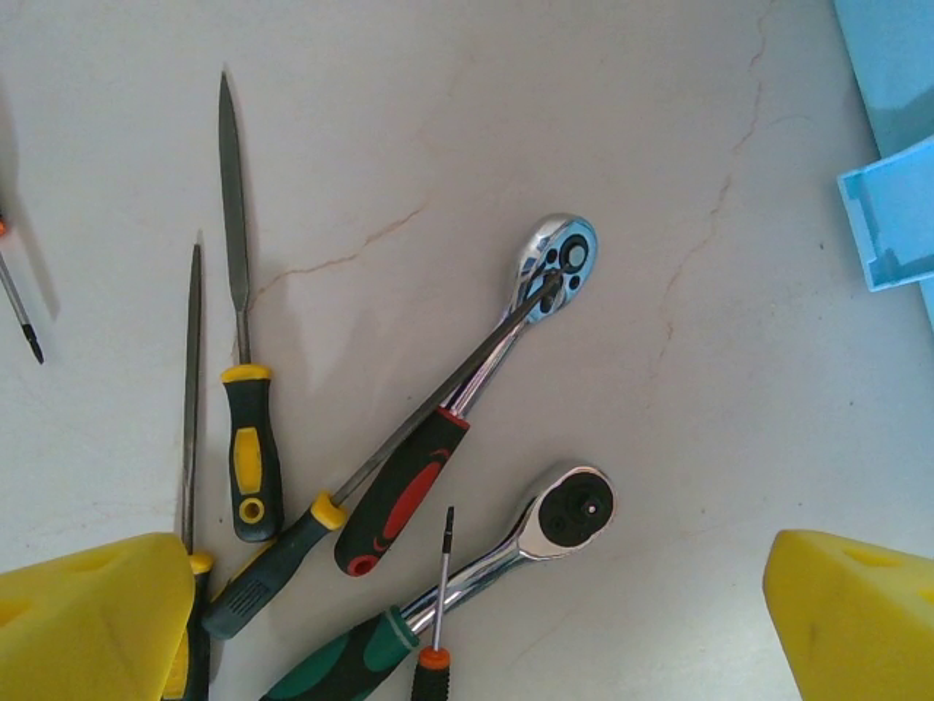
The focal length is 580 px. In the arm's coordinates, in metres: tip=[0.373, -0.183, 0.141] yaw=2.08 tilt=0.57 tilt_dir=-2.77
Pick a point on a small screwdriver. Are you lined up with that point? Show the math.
Small screwdriver: pixel (431, 678)
Spot straight below the gripper: (447, 481)
Error right in the image ~ -0.007 m
Error up in the image ~ -0.065 m
Image right, in the arm's axes = (cos(yaw), sin(yaw)) = (cos(2.08), sin(2.08)) = (-0.487, 0.873)
Image up, in the arm's axes = (-sin(yaw), cos(yaw)) = (-0.873, -0.487)
Move = error right * image right + error up * image up = -0.007 * (-0.487, 0.873) + (-0.065) * (-0.873, -0.487) = (0.060, 0.026) m
Target = tip + move = (0.373, -0.183) + (0.060, 0.026) = (0.433, -0.157) m
Distance to move = sqrt(0.060**2 + 0.026**2) = 0.065 m
Lined up (within 0.02 m)? 0.065 >= 0.02, so no
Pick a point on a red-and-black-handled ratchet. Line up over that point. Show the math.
Red-and-black-handled ratchet: pixel (402, 488)
Spot straight below the gripper: (447, 481)
Error right in the image ~ -0.016 m
Error up in the image ~ 0.000 m
Image right, in the arm's axes = (cos(yaw), sin(yaw)) = (cos(2.08), sin(2.08)) = (-0.487, 0.873)
Image up, in the arm's axes = (-sin(yaw), cos(yaw)) = (-0.873, -0.487)
Move = error right * image right + error up * image up = -0.016 * (-0.487, 0.873) + 0.000 * (-0.873, -0.487) = (0.008, -0.014) m
Target = tip + move = (0.373, -0.183) + (0.008, -0.014) = (0.381, -0.197) m
Distance to move = sqrt(0.008**2 + (-0.014)**2) = 0.016 m
Lined up already (within 0.02 m)? 0.016 < 0.02, so yes
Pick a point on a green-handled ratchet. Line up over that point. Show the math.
Green-handled ratchet: pixel (568, 511)
Spot straight below the gripper: (447, 481)
Error right in the image ~ 0.042 m
Error up in the image ~ -0.010 m
Image right, in the arm's axes = (cos(yaw), sin(yaw)) = (cos(2.08), sin(2.08)) = (-0.487, 0.873)
Image up, in the arm's axes = (-sin(yaw), cos(yaw)) = (-0.873, -0.487)
Move = error right * image right + error up * image up = 0.042 * (-0.487, 0.873) + (-0.010) * (-0.873, -0.487) = (-0.012, 0.042) m
Target = tip + move = (0.373, -0.183) + (-0.012, 0.042) = (0.361, -0.141) m
Distance to move = sqrt((-0.012)**2 + 0.042**2) = 0.044 m
Lined up already (within 0.02 m)? 0.044 >= 0.02, so no
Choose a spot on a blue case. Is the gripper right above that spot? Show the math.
Blue case: pixel (890, 212)
Spot straight below the gripper: (447, 481)
Error right in the image ~ 0.167 m
Error up in the image ~ 0.099 m
Image right, in the arm's axes = (cos(yaw), sin(yaw)) = (cos(2.08), sin(2.08)) = (-0.487, 0.873)
Image up, in the arm's axes = (-sin(yaw), cos(yaw)) = (-0.873, -0.487)
Move = error right * image right + error up * image up = 0.167 * (-0.487, 0.873) + 0.099 * (-0.873, -0.487) = (-0.168, 0.098) m
Target = tip + move = (0.373, -0.183) + (-0.168, 0.098) = (0.205, -0.085) m
Distance to move = sqrt((-0.168)**2 + 0.098**2) = 0.194 m
Lined up (within 0.02 m)? 0.194 >= 0.02, so no
